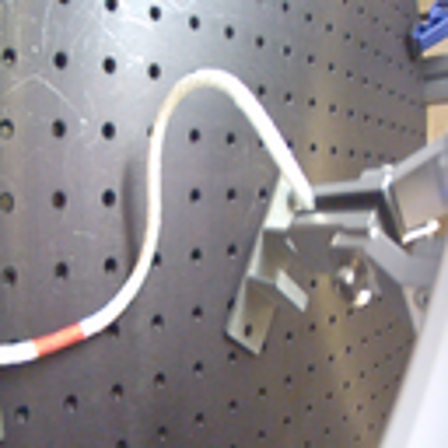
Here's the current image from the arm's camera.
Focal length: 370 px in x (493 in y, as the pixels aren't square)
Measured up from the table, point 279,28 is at 0.000 m.
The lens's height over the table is 0.169 m.
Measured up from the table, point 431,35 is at 0.025 m.
